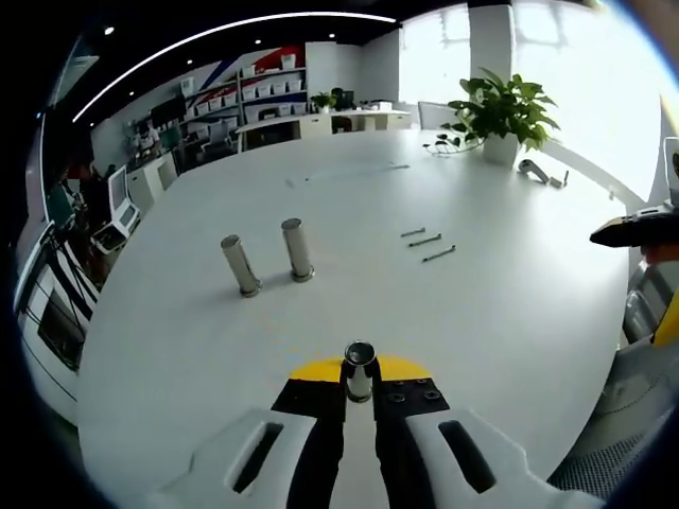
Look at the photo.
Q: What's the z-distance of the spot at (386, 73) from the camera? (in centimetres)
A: 329.8cm
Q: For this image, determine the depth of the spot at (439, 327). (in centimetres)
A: 18.2cm
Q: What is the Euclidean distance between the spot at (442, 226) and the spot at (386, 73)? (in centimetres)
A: 474.9cm
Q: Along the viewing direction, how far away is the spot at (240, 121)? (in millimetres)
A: 3756mm
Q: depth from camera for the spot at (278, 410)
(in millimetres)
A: 60mm
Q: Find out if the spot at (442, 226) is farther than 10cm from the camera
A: yes
